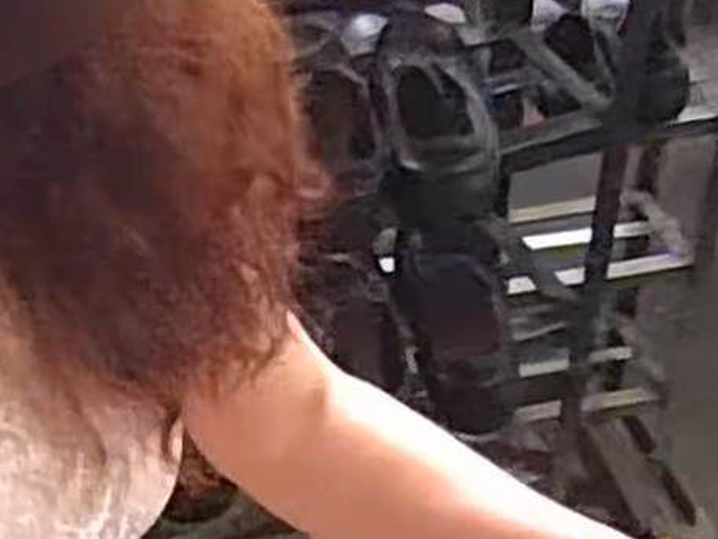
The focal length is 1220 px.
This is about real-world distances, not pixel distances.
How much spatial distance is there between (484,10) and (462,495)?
776 millimetres

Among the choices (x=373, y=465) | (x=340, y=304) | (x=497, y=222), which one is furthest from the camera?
(x=497, y=222)

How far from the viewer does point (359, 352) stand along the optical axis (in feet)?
4.008

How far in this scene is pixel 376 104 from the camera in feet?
3.309

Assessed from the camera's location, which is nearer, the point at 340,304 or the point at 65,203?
the point at 65,203

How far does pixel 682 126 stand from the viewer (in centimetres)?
165.2

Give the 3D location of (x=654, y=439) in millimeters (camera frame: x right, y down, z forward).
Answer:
(491, 285, 2068)

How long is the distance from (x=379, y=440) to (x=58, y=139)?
28.0 centimetres

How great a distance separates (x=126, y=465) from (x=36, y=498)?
41 mm

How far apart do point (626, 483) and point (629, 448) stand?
2.30 inches

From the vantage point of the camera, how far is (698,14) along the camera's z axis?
1620 millimetres

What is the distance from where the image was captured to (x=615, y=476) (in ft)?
6.866

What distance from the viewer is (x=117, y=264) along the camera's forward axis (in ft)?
1.466

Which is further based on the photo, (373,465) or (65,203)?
(373,465)

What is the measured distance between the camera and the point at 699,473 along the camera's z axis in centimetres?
202.6

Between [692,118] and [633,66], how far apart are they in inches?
4.13

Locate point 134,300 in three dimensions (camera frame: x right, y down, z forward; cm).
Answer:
(-8.5, 1.2, 45.7)

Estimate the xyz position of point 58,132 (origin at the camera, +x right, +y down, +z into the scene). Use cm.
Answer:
(-10.5, -4.8, 42.5)

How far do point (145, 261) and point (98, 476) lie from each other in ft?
0.316

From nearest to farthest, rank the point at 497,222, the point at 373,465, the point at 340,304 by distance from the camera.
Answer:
1. the point at 373,465
2. the point at 340,304
3. the point at 497,222

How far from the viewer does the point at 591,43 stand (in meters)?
1.644

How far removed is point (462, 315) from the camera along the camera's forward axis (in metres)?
1.195
